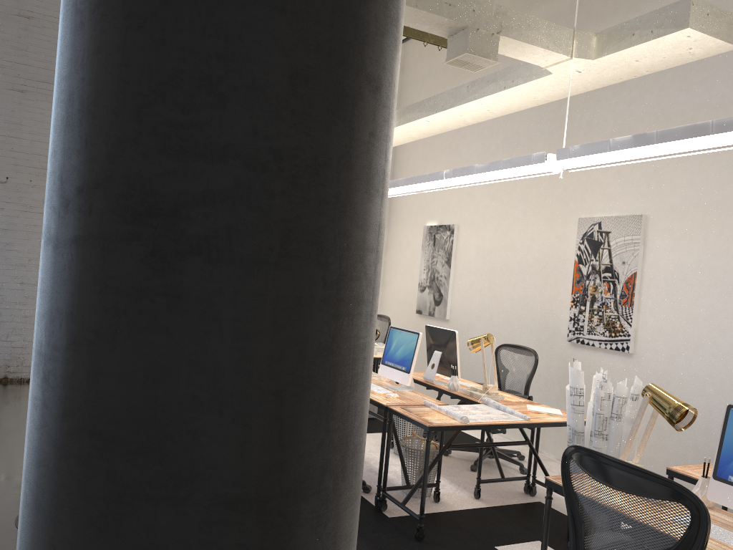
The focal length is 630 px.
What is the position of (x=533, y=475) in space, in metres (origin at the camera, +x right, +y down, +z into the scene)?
(1.30, 1.48, 4.94)

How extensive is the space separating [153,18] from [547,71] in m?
4.10

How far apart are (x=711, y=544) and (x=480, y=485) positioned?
9.36 ft

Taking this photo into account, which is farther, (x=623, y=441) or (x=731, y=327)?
(x=731, y=327)

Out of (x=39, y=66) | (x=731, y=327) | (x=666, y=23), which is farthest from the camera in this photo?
(x=39, y=66)

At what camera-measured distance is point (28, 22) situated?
286 inches

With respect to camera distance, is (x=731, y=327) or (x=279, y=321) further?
(x=731, y=327)

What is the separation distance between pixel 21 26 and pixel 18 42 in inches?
7.5

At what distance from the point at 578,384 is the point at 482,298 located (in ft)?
11.0

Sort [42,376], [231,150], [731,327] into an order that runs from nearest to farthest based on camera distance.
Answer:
[231,150] < [42,376] < [731,327]

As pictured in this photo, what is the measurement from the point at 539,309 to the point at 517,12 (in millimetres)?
3388

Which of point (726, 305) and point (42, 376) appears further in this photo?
point (726, 305)

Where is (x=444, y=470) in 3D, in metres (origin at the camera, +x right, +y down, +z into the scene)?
(0.67, 1.59, 5.42)

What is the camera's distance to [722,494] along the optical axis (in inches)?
103

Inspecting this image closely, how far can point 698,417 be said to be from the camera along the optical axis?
485 centimetres

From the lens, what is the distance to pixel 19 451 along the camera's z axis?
4.94 m

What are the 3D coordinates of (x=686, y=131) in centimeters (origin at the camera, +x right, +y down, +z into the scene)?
(163, -78, 324)

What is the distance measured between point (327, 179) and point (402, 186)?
518 cm

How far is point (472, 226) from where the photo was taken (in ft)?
25.0

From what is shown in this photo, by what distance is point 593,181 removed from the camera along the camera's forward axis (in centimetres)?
597

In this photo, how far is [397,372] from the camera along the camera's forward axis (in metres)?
4.98

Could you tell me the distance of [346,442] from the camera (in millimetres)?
923

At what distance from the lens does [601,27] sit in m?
6.02
